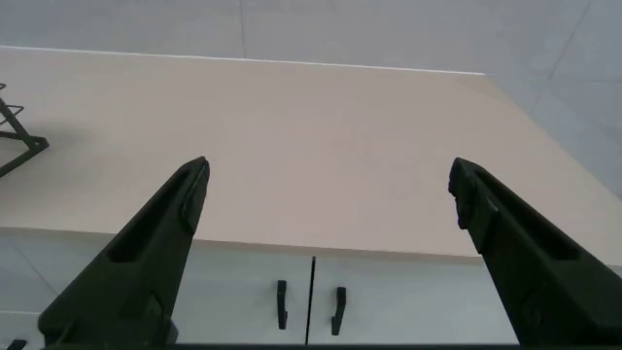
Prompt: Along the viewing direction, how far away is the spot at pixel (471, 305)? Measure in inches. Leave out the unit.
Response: 18

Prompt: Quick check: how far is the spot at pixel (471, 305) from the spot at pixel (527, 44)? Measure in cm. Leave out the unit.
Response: 70

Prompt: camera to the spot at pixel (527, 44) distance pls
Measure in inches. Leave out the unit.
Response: 31

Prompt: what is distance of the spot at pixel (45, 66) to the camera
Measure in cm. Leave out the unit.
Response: 71

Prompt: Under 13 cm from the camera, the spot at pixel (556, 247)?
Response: Yes

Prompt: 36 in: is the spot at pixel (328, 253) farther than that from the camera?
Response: No

